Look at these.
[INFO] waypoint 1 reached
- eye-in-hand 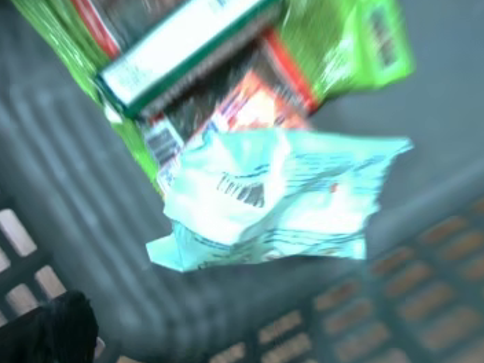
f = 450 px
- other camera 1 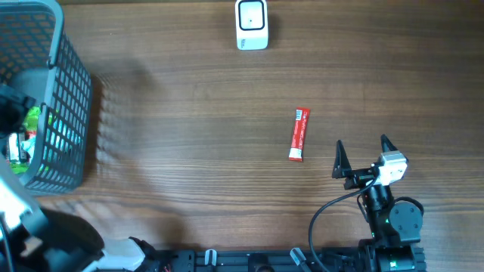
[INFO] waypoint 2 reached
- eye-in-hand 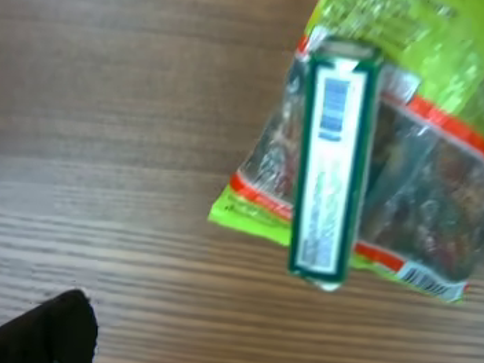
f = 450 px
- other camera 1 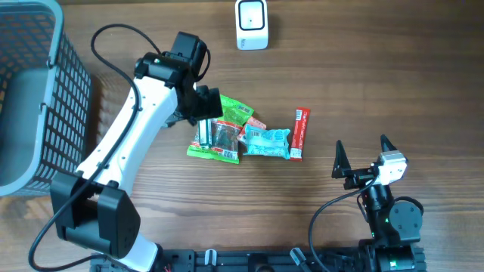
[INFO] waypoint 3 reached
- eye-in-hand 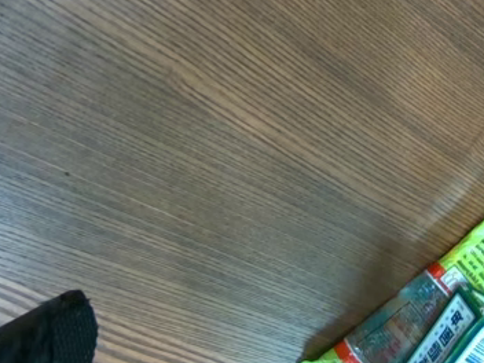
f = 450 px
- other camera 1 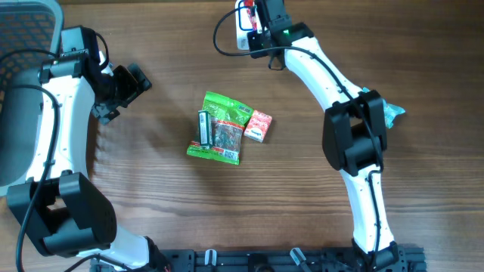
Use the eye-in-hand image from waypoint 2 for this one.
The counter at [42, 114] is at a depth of 233 millimeters.
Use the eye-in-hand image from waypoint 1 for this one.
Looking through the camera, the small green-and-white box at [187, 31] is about 203 millimeters away.
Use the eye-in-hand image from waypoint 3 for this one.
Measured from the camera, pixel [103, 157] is 225 millimeters away.
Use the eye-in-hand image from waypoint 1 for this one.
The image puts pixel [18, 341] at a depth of 81 millimeters.
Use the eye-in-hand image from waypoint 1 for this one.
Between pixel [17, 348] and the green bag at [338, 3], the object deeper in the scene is the green bag at [338, 3].
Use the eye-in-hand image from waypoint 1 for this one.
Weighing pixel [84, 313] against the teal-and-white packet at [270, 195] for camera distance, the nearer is pixel [84, 313].
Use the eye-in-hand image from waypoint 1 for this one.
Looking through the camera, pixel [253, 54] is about 236 millimeters away.
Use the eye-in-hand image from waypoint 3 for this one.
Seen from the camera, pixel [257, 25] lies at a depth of 212 millimeters.
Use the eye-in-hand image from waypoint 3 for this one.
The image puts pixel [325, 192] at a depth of 243 millimeters.
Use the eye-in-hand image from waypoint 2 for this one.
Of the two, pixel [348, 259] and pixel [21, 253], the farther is pixel [21, 253].
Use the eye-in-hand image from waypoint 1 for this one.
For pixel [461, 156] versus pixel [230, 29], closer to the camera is pixel [230, 29].
